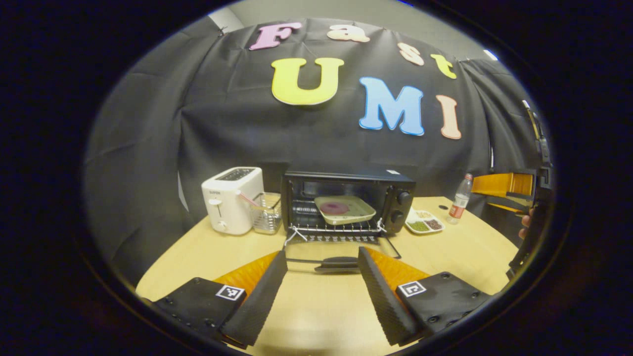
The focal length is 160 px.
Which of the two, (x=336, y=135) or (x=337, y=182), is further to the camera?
(x=336, y=135)

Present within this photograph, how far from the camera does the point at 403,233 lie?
42.5cm

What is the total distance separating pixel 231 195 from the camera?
0.365 m

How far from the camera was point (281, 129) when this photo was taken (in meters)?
0.660

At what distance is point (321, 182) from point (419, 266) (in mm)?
348

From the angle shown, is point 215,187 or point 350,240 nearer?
point 215,187

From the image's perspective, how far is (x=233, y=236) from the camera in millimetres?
405

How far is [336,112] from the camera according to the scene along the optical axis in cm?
64.7

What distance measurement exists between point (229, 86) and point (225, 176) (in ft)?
1.835

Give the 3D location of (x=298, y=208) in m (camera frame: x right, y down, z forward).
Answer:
(-0.058, 0.102, 0.511)

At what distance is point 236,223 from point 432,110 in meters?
1.088

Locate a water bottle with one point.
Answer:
(460, 198)

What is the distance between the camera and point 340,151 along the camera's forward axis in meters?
0.698

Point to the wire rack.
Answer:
[341,229]

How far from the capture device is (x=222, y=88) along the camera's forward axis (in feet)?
1.857

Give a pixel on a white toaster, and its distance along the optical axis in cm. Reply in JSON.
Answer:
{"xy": [232, 199], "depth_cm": 36.9}

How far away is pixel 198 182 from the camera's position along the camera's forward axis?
2.303 ft

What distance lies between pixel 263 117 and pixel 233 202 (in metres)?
0.473

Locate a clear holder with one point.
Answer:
[266, 213]

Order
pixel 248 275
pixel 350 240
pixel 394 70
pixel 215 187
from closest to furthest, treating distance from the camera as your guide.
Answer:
pixel 248 275 → pixel 215 187 → pixel 350 240 → pixel 394 70

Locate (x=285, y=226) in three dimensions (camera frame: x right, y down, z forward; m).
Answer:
(-0.088, 0.143, 0.420)
